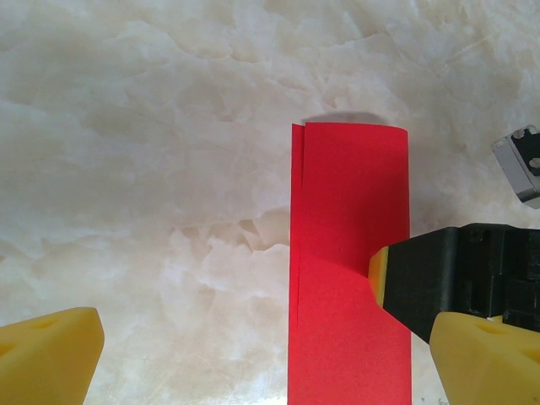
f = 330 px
* **the red paper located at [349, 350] horizontal side vs hand:** right
* **the red paper distance to camera:** 23 cm
